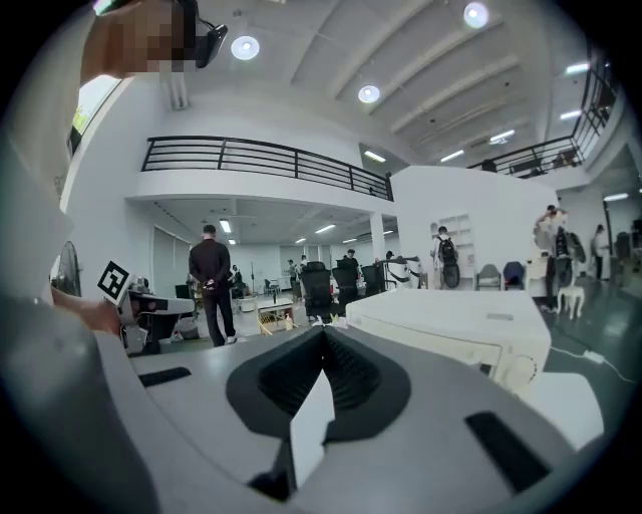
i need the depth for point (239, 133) Estimated at 236.0 cm.
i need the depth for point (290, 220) Estimated at 442.2 cm.
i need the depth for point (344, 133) Estimated at 374.0 cm.
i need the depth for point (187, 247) Estimated at 418.7 cm.
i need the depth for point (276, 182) Estimated at 251.9 cm.
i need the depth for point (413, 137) Estimated at 476.2 cm.
